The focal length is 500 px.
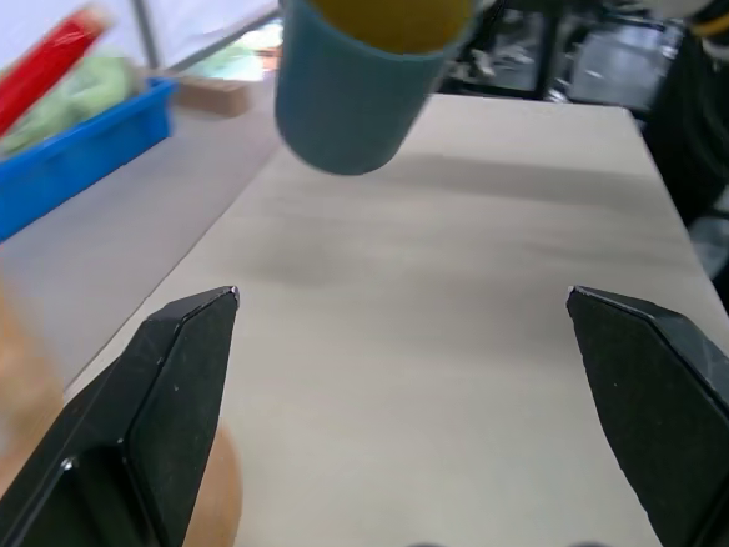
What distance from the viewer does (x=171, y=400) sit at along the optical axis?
0.223ft

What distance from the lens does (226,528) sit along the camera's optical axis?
0.209m

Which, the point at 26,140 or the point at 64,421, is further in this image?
the point at 26,140

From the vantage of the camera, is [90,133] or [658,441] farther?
[90,133]

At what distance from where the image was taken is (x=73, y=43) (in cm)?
14.0

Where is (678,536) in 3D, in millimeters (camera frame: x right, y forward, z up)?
(44, 68, -37)

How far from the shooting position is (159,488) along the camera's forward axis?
64mm

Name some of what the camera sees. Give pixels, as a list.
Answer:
- mug [371,73]

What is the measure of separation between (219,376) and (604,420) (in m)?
0.069

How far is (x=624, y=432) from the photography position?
0.081m

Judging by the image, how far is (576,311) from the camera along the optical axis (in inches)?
3.89

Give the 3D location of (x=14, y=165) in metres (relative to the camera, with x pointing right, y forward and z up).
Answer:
(-0.286, 0.398, 0.089)

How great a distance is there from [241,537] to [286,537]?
0.020m

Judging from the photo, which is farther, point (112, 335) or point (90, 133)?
point (90, 133)

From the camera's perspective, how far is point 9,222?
0.410 meters

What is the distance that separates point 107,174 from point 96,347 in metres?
0.263

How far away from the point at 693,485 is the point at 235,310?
8.0cm

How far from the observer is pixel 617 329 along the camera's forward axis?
0.278 ft
